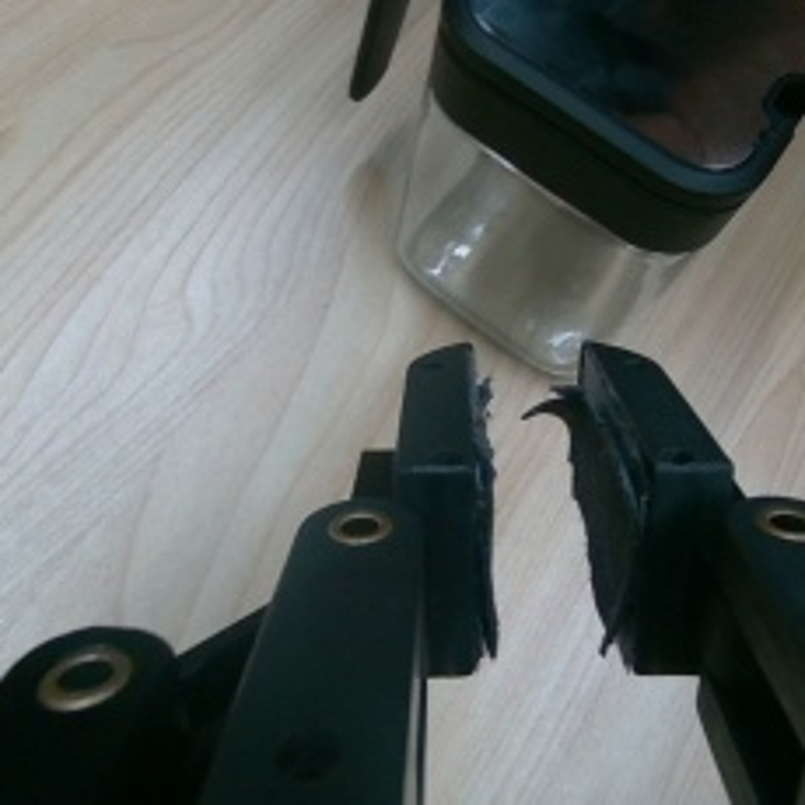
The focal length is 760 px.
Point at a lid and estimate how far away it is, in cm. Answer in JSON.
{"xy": [638, 96], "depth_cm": 14.5}
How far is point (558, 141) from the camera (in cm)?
14.6
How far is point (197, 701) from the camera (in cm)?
6.5
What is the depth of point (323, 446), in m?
0.198
